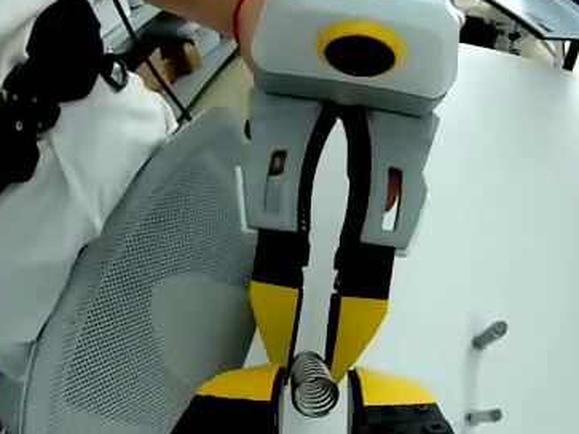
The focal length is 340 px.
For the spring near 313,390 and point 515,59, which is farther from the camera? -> Point 515,59
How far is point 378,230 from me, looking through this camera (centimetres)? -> 13.2 centimetres
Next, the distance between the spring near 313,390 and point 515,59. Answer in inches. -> 29.2 inches
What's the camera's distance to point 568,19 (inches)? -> 17.8 inches
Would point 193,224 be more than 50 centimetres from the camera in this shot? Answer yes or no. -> No
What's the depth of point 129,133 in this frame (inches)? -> 9.9 inches
